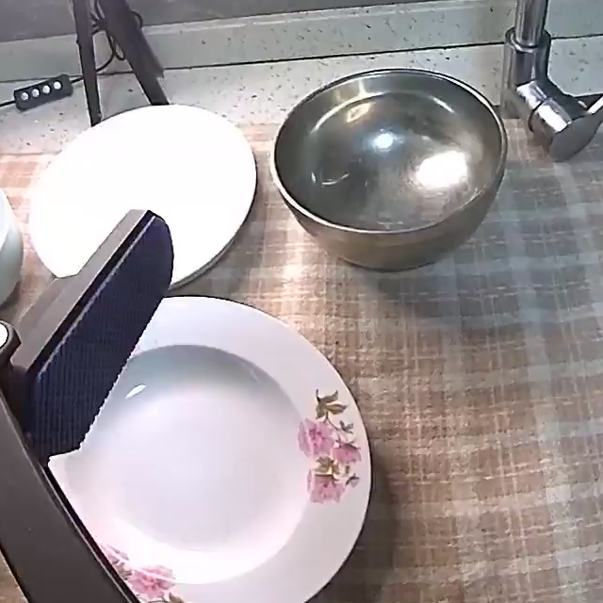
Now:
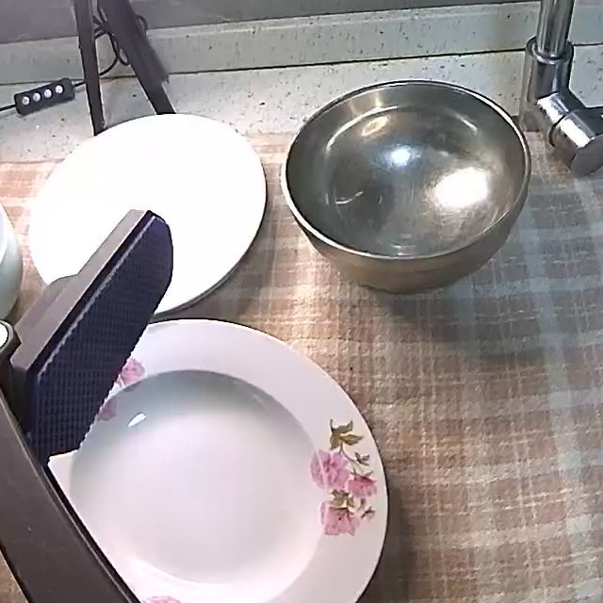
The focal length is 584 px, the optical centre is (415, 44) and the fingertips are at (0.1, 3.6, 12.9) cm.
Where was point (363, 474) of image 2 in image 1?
[348, 441]
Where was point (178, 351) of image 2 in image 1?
[173, 327]
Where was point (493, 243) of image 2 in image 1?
[472, 222]
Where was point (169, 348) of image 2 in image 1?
[164, 323]
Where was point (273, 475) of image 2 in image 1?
[261, 444]
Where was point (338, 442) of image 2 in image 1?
[324, 411]
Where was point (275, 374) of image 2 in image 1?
[264, 348]
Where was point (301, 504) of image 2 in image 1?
[288, 471]
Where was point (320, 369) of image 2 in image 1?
[308, 343]
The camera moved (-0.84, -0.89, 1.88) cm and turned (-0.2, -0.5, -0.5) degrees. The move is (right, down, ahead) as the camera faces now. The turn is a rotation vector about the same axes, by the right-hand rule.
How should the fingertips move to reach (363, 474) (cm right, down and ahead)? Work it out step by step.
Match in image 1: (348, 441)
Lens distortion: too large to triangulate
Depth by eye ~ 22.5 cm
Right of the camera ~ -2.5 cm
Down from the camera ~ 20.8 cm
Offset = (right, down, depth) - fingertips = (-2.5, 20.8, 22.5) - (0.1, 3.6, 12.9) = (-2.6, 17.2, 9.6) cm
Would the fingertips close on that exact spot? no
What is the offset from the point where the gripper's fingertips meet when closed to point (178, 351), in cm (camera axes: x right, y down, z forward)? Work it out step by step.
Match in image 1: (173, 327)
Lens distortion: too large to triangulate
Depth by eye ~ 27.8 cm
Right of the camera ~ -13.5 cm
Down from the camera ~ 17.4 cm
Offset = (right, down, depth) - fingertips = (-13.5, 17.4, 27.8) - (0.1, 3.6, 12.9) = (-13.6, 13.8, 14.9) cm
Would the fingertips close on that exact spot? no
